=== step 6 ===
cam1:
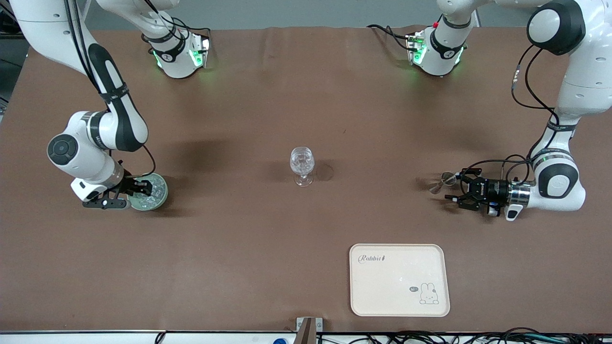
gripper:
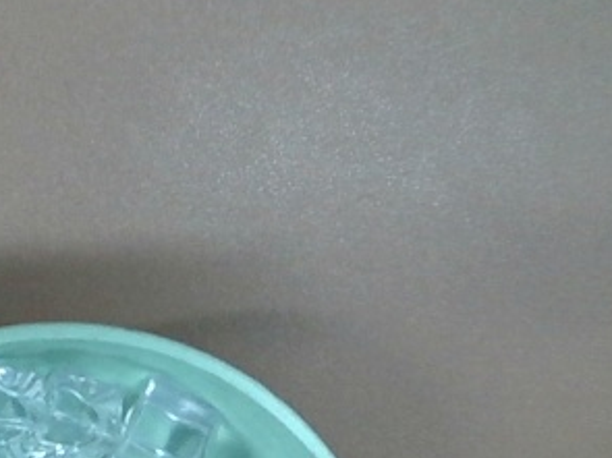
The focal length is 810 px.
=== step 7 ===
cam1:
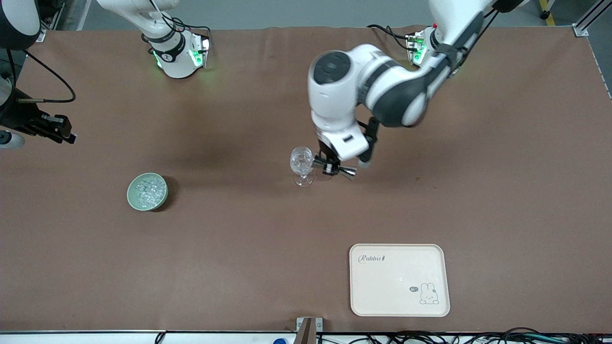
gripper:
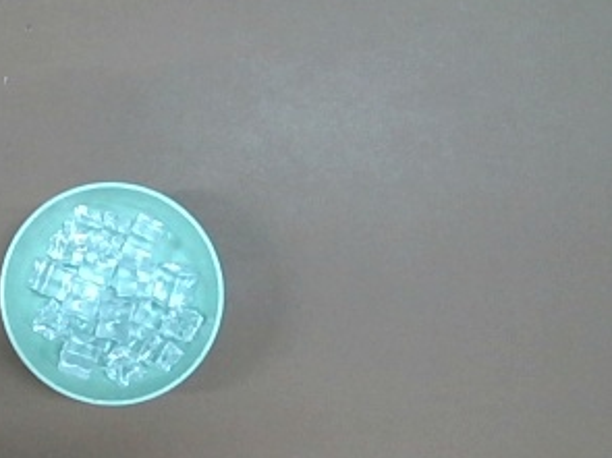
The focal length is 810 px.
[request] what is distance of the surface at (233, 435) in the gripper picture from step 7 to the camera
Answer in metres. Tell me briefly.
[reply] Somewhere near 0.53 metres.
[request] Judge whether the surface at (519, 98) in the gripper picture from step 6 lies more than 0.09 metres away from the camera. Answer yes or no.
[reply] Yes
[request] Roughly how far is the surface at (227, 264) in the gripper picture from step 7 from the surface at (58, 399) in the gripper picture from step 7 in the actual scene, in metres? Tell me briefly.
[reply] I'd say 0.15 metres.
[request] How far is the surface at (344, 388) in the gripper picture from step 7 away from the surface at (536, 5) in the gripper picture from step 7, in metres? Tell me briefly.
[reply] It's about 0.28 metres.
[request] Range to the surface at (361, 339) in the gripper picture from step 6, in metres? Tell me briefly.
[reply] Looks like 0.22 metres.
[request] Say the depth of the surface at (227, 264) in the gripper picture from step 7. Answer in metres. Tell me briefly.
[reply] 0.53 metres from the camera.
